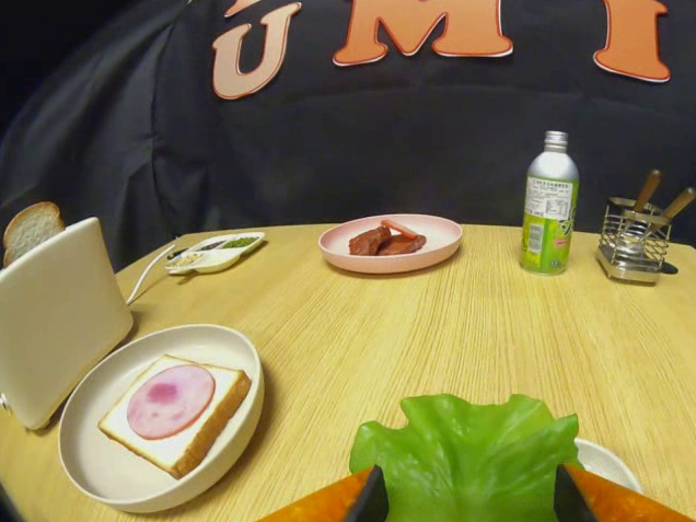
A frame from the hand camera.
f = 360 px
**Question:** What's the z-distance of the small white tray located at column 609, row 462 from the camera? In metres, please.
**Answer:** Close to 0.118 metres.

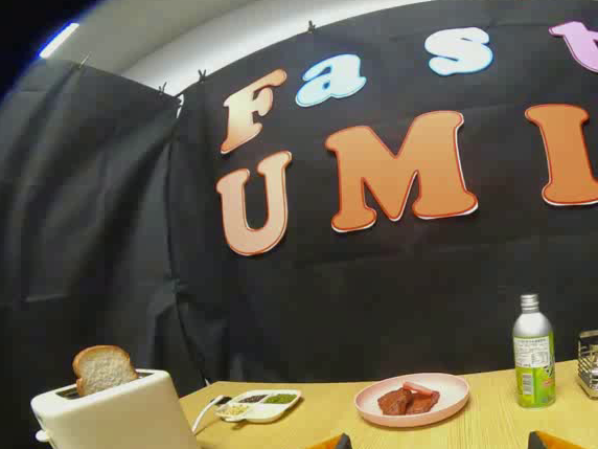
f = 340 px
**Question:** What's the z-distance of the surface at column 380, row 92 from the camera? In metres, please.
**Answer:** Close to 0.921 metres.

